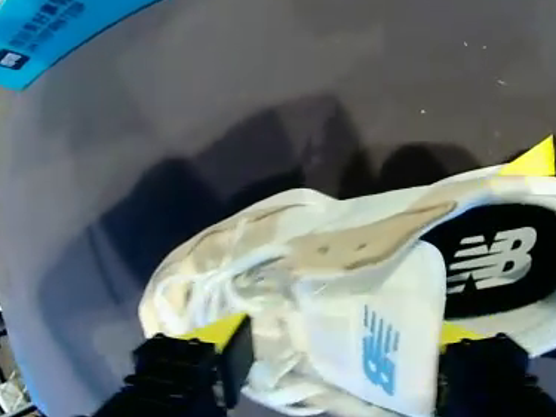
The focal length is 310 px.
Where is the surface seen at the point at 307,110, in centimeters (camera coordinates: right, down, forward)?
(1.9, -6.6, 20.4)

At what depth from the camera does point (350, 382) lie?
0.098 m

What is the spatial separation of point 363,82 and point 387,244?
0.450ft

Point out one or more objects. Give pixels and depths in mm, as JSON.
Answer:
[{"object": "shoe", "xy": [365, 263], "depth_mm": 90}, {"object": "insole", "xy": [498, 263], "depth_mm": 132}, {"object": "lifted tongue", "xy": [372, 339], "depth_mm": 92}]

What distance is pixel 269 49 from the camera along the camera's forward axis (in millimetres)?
212

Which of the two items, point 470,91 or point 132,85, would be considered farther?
point 132,85

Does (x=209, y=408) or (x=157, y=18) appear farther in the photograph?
(x=157, y=18)

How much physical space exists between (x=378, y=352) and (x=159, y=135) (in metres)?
0.234

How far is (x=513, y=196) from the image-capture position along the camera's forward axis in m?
0.096

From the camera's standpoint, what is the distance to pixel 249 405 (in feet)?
0.768

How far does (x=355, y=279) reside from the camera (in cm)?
9.2

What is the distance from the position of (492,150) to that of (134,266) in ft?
0.995

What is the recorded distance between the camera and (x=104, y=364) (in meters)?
0.305

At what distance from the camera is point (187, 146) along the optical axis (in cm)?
23.9

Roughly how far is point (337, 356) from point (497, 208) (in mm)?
113

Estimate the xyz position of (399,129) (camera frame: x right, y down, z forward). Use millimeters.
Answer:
(76, -50, 183)

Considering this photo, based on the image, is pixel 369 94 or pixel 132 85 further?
pixel 132 85

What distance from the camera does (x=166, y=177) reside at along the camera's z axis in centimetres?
24.8
